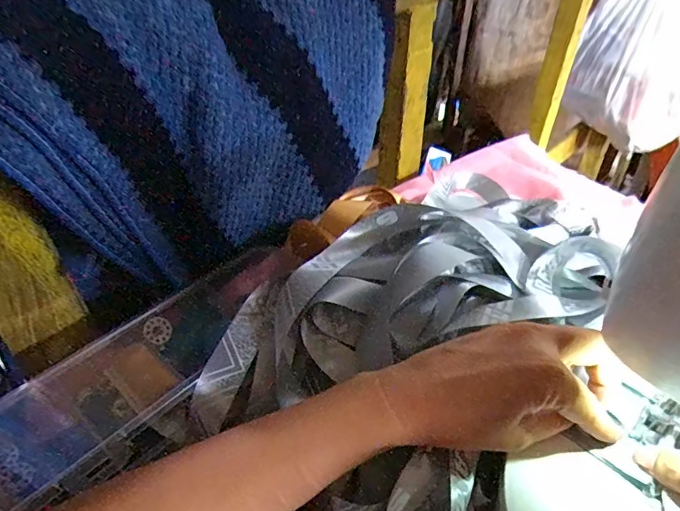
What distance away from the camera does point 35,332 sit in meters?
0.357

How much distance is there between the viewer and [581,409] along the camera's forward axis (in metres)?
0.232

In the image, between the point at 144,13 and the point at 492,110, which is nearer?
the point at 144,13

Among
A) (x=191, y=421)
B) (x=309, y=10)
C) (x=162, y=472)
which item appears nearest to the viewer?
(x=162, y=472)

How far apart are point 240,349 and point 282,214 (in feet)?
0.441

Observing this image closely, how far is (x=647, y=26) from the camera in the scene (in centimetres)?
98.2

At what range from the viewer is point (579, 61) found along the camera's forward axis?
1.067m

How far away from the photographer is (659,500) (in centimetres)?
23.3

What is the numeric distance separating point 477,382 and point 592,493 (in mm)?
91

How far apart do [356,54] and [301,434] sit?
292 mm

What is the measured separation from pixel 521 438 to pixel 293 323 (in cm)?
15.0

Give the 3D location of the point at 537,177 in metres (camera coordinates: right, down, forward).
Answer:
(0.249, -0.095, 0.598)

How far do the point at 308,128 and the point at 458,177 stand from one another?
0.670 feet

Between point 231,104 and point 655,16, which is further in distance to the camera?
point 655,16

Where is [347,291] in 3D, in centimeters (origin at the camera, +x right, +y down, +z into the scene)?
(0.5, 2.5, 31.7)

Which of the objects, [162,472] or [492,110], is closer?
[162,472]

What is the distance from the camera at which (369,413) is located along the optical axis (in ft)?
0.784

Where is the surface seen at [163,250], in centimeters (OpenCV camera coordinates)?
(-13.6, -0.3, 36.1)

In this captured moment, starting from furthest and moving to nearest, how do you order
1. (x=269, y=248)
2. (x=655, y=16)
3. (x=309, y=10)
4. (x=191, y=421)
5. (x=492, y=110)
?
(x=492, y=110)
(x=655, y=16)
(x=269, y=248)
(x=309, y=10)
(x=191, y=421)

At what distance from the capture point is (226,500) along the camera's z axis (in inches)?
8.51

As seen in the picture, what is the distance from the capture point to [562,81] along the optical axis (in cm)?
82.6

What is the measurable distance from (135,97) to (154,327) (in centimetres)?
16.4

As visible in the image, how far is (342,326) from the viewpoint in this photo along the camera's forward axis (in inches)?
12.40
